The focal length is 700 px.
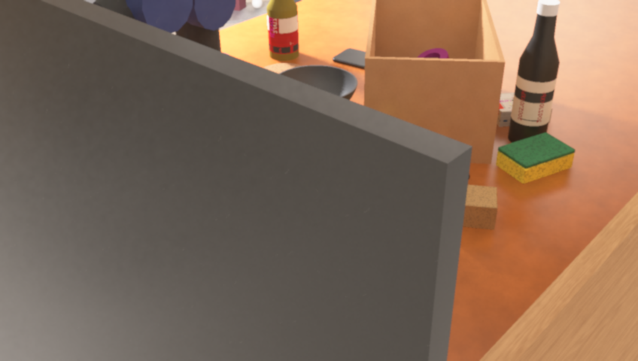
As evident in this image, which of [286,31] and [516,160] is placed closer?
[516,160]

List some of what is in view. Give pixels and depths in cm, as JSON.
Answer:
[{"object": "sponge", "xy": [535, 157], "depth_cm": 103.6}, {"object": "bottle", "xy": [536, 77], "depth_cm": 106.0}]

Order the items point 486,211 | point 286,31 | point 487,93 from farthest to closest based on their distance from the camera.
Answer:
point 286,31, point 487,93, point 486,211

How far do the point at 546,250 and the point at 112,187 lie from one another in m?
0.58

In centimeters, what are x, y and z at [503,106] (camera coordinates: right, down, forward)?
(31.4, -12.6, 118.6)

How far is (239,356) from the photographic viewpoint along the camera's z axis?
20.47 inches

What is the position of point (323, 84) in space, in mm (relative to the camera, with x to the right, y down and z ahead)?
(8, -178, 1296)

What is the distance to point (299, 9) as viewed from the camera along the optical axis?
5.610 ft

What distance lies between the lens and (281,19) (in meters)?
1.39

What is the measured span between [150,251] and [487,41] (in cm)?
77.3

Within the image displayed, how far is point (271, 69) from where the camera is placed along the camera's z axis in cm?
139.5

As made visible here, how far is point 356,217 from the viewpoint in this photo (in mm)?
361

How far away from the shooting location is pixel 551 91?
3.535 feet

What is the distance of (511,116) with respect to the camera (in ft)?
3.69

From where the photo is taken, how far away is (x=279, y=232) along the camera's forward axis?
415 millimetres

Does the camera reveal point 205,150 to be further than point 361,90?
No

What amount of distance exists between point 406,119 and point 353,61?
15.33 inches

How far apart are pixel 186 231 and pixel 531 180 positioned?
0.68 m
